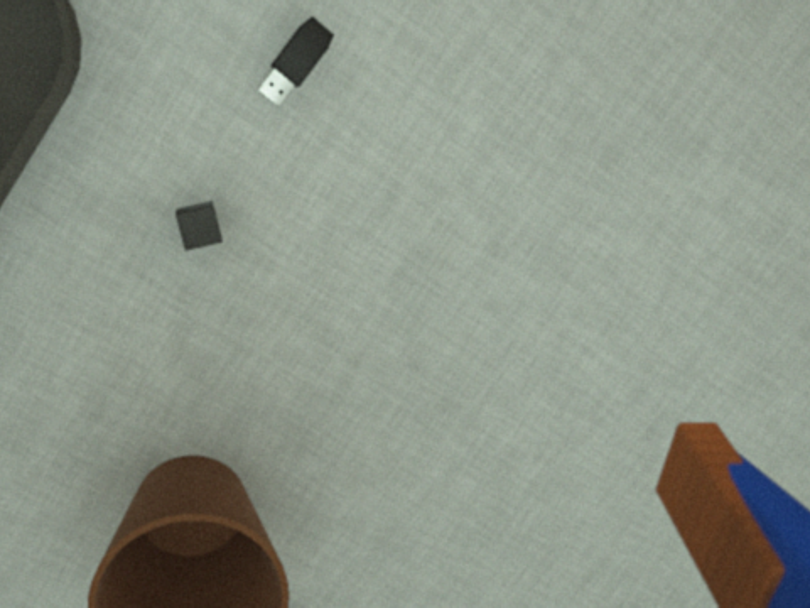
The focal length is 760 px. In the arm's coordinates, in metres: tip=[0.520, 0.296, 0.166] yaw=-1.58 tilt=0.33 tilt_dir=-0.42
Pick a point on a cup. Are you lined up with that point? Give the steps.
Cup: at (189, 548)
Spot straight below the gripper: (228, 214)
Gap right in the image ≈ -0.024 m
Gap up in the image ≈ -0.171 m
Image right, in the arm's axes = (cos(yaw), sin(yaw)) = (cos(-1.58), sin(-1.58)) = (-0.009, -1.000)
Image up, in the arm's axes = (-sin(yaw), cos(yaw)) = (1.000, -0.009)
Move = gap right * image right + gap up * image up = -0.024 * (-0.009, -1.000) + (-0.171) * (1.000, -0.009) = (-0.171, 0.026) m
Target = tip + move = (0.520, 0.296) + (-0.171, 0.026) = (0.349, 0.322) m
Length of the move = sqrt((-0.171)^2 + 0.026^2) = 0.173 m
Lined up (within 0.02 m)? 0.173 >= 0.02, so no
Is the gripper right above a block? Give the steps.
Block: at (198, 225)
Spot straight below the gripper: (228, 214)
Gap right in the image ≈ -0.014 m
Gap up in the image ≈ -0.002 m
Image right, in the arm's axes = (cos(yaw), sin(yaw)) = (cos(-1.58), sin(-1.58)) = (-0.009, -1.000)
Image up, in the arm's axes = (-sin(yaw), cos(yaw)) = (1.000, -0.009)
Move = gap right * image right + gap up * image up = -0.014 * (-0.009, -1.000) + (-0.002) * (1.000, -0.009) = (-0.002, 0.014) m
Target = tip + move = (0.520, 0.296) + (-0.002, 0.014) = (0.518, 0.310) m
Length of the move = sqrt((-0.002)^2 + 0.014^2) = 0.014 m
Lined up (within 0.02 m)? 0.014 < 0.02, so yes
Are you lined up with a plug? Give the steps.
Plug: at (296, 59)
Spot straight below the gripper: (228, 214)
Gap right in the image ≈ 0.030 m
Gap up in the image ≈ 0.069 m
Image right, in the arm's axes = (cos(yaw), sin(yaw)) = (cos(-1.58), sin(-1.58)) = (-0.009, -1.000)
Image up, in the arm's axes = (-sin(yaw), cos(yaw)) = (1.000, -0.009)
Move = gap right * image right + gap up * image up = 0.030 * (-0.009, -1.000) + 0.069 * (1.000, -0.009) = (0.069, -0.031) m
Target = tip + move = (0.520, 0.296) + (0.069, -0.031) = (0.589, 0.265) m
Length of the move = sqrt(0.069^2 + (-0.031)^2) = 0.076 m
Lined up (within 0.02 m)? 0.076 >= 0.02, so no
